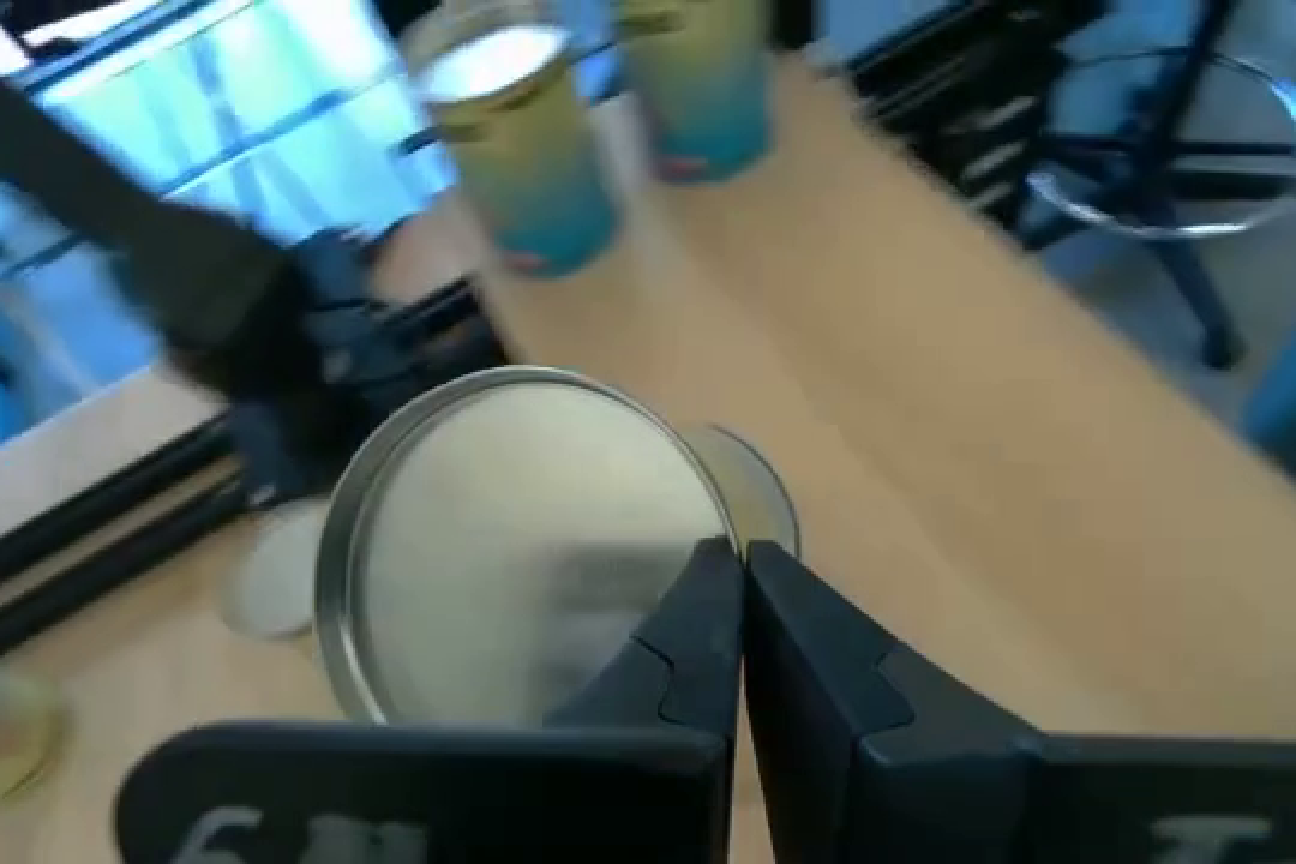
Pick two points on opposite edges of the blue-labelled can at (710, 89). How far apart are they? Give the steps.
Physical size ≈ 6.1 cm
Opposite edges: (635, 92), (769, 87)
Size in the image = √((769 - 635)² + (92 - 87)²) = 134 px
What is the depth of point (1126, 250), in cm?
146.8
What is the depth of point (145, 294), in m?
0.375
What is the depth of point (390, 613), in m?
0.125
